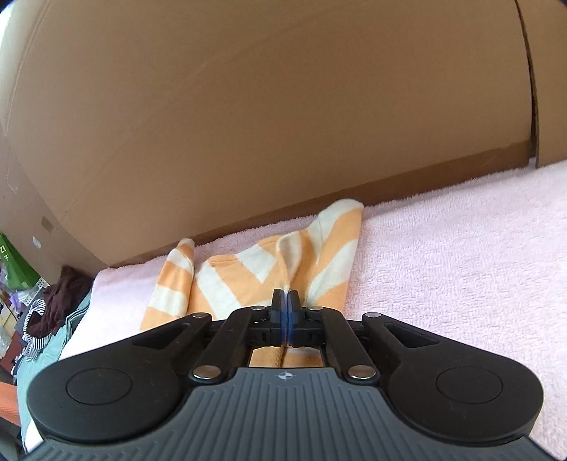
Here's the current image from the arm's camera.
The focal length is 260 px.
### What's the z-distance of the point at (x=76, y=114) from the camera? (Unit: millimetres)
around 211 mm

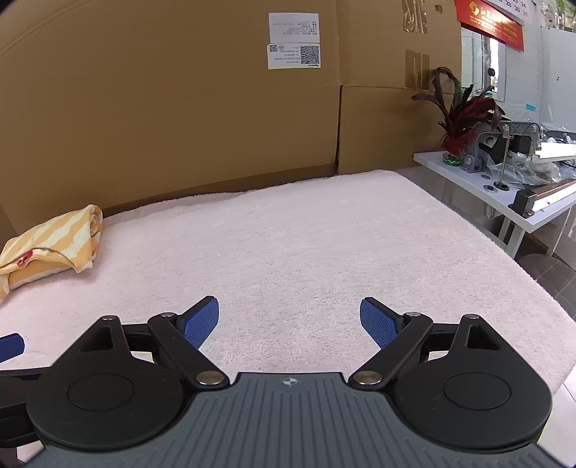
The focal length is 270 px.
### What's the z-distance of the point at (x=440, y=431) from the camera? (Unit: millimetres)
around 35 mm

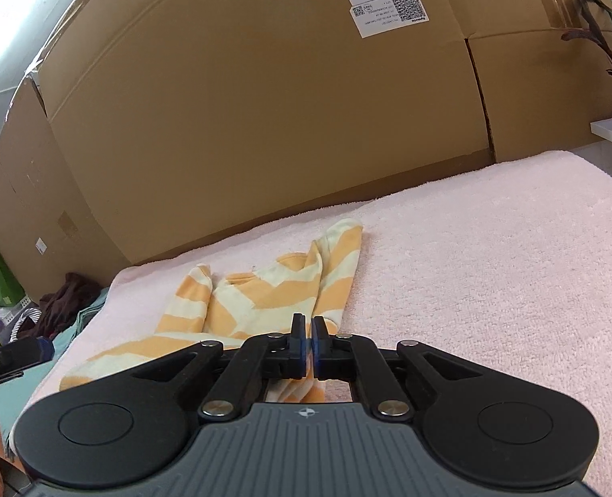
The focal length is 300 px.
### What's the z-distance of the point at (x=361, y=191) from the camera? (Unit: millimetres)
around 378 mm

